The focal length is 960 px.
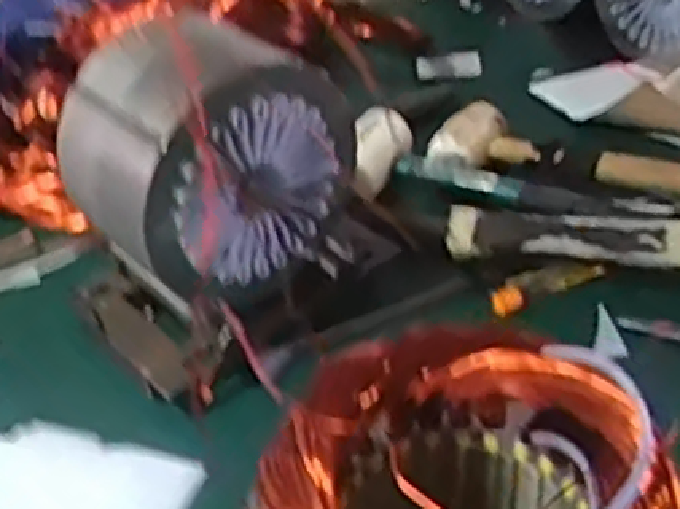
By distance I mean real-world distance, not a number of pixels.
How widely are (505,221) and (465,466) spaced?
30.7 centimetres

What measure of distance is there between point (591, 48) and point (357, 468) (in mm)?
788

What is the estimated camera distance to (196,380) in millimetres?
604

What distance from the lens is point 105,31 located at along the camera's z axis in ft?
2.989

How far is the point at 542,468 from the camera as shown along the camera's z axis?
1.182ft

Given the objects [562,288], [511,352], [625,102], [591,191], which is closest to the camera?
[511,352]

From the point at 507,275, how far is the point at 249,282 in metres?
0.193

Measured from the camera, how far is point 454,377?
363 mm

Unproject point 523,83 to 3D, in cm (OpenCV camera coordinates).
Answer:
(17.6, -16.4, 92.6)

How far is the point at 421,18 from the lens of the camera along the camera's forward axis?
114.8 cm

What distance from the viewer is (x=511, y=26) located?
3.576 feet

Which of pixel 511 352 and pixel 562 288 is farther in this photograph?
pixel 562 288

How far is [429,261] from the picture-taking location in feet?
2.276

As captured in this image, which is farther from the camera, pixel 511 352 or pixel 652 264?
pixel 652 264

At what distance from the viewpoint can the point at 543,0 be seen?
108.6 cm

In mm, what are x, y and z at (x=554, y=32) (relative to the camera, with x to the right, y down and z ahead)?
(234, -241, 1051)

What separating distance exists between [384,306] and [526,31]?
54.5 cm

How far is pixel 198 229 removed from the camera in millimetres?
556

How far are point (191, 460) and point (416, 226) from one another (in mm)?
261

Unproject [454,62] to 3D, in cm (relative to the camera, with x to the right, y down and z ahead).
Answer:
(11.7, -19.5, 98.2)

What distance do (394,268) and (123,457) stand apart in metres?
0.226

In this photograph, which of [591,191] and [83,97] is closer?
[83,97]

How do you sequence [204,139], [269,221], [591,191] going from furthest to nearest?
[591,191] → [269,221] → [204,139]
